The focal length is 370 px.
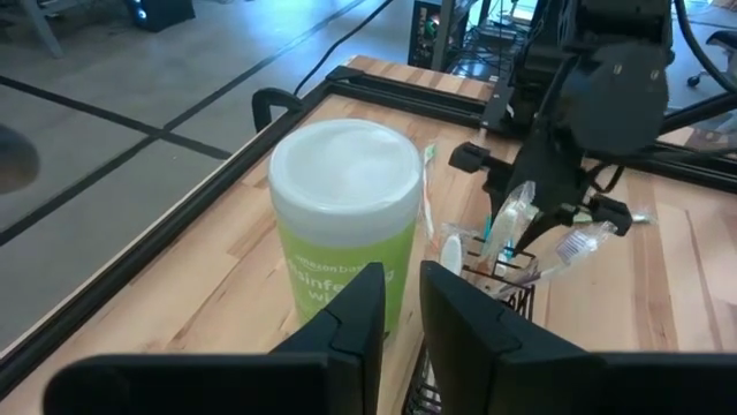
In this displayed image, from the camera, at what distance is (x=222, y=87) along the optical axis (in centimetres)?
257.2

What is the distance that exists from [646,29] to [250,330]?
0.444m

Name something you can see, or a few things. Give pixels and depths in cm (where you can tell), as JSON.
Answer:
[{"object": "station", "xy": [507, 271]}, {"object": "canister", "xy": [347, 219], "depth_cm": 22.3}]

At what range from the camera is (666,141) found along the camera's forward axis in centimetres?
62.9

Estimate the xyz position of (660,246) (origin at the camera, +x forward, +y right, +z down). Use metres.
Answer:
(0.487, 0.382, 0.046)

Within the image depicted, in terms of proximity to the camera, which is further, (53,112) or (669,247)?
(53,112)

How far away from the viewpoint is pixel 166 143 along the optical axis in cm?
209.0

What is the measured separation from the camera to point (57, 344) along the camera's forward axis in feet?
1.202

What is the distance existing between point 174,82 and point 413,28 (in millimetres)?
1690

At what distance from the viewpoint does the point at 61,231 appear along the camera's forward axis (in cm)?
161.9

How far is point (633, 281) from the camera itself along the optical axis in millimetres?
446

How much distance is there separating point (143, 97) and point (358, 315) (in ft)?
9.527

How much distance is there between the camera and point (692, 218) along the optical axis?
1.724 ft

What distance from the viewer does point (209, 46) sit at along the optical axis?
3025 millimetres

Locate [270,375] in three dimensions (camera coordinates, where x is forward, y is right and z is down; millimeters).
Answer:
(35, -9, 15)

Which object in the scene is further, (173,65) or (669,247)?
(173,65)

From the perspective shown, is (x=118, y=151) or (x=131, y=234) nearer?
(x=131, y=234)

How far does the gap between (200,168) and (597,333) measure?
1.951m
